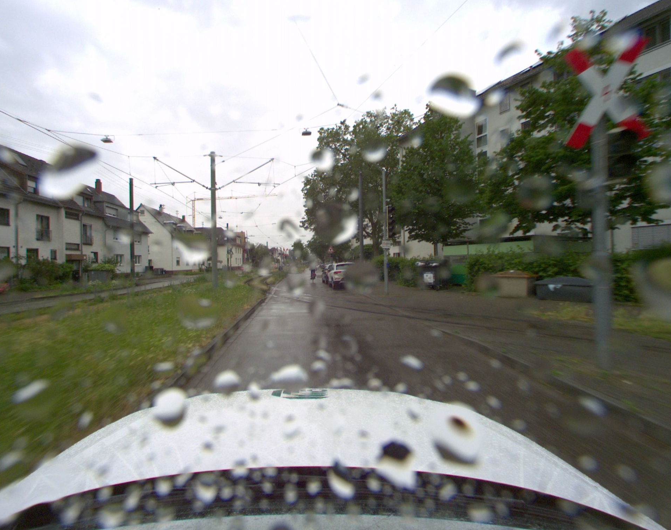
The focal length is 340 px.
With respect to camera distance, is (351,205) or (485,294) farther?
(351,205)

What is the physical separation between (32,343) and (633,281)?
15.0 metres

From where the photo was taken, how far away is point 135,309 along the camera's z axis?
28.2 ft

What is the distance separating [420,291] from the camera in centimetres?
1626

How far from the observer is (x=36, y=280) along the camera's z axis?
873 inches

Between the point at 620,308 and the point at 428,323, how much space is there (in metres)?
5.47

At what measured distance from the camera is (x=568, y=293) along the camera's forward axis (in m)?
11.6

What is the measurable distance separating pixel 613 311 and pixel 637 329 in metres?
0.98

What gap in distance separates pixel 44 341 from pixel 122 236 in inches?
1539

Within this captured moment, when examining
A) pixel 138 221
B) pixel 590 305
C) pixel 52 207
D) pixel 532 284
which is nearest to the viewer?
pixel 590 305

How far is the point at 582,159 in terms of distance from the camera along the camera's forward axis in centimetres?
1286

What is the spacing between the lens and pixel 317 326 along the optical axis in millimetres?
7992

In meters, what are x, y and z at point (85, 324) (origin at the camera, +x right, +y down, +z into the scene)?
(-5.46, 1.28, 6.80)

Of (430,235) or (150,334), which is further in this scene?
(430,235)

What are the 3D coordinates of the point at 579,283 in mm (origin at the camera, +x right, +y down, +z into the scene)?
(7385, 542, 11442)

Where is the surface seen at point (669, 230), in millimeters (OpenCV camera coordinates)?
(17071, -1798, 19840)

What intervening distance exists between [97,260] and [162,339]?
35.8 metres

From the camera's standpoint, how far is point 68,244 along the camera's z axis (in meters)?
27.7

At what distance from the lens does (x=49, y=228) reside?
84.7 ft

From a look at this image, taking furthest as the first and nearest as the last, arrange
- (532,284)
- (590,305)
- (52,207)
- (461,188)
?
(52,207) > (461,188) > (532,284) > (590,305)

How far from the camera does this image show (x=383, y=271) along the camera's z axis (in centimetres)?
2618

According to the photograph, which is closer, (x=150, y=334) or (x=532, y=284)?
(x=150, y=334)

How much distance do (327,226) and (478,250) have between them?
27.8 meters
